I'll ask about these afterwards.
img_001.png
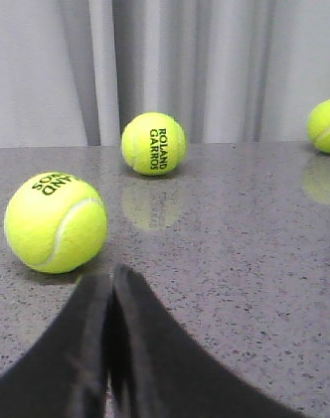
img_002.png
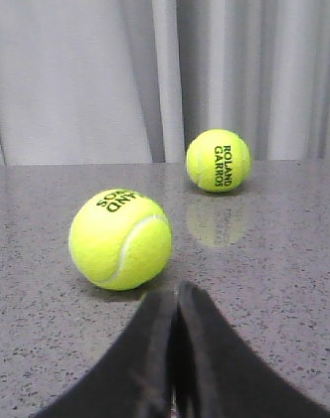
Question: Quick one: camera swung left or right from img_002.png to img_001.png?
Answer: right

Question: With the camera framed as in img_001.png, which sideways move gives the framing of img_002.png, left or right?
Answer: left

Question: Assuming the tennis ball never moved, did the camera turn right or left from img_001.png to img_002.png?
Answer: left

